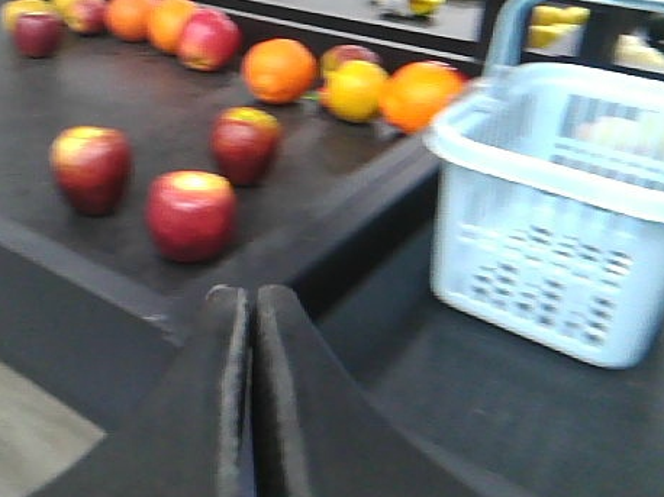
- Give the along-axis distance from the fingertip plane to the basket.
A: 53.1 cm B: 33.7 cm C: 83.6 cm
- B
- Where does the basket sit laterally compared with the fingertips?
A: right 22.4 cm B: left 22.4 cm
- A
